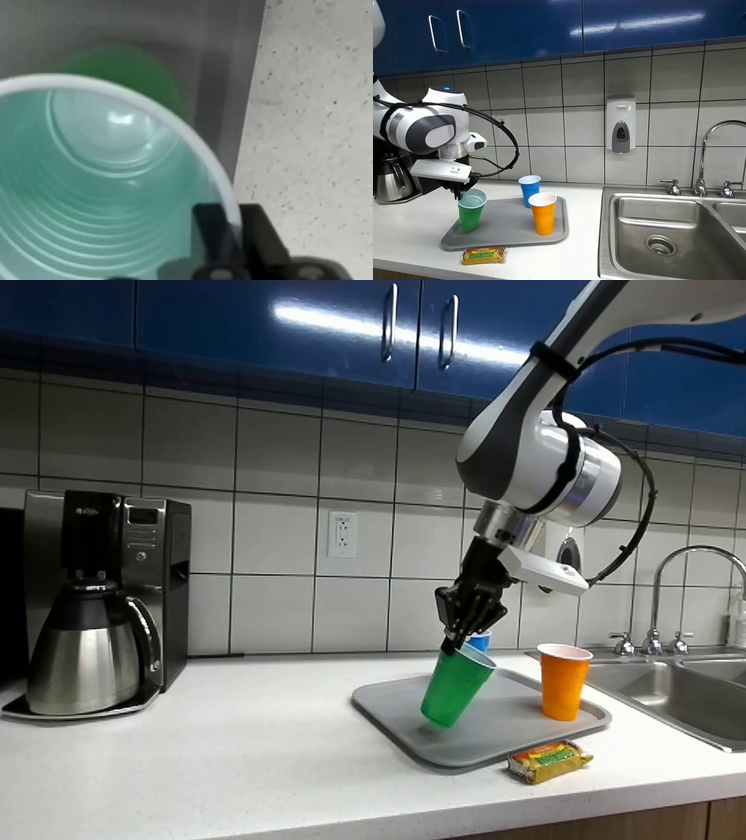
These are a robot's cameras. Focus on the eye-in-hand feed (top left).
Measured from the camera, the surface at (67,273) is 21.4 centimeters away.
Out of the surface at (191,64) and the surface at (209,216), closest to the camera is the surface at (209,216).
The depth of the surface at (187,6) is 29.2 centimeters.
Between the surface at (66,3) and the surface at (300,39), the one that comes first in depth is the surface at (66,3).
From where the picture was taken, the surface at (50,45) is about 28.1 centimeters away.
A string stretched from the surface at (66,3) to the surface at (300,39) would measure 11.8 centimeters.
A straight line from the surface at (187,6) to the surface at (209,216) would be 15.2 centimeters long.
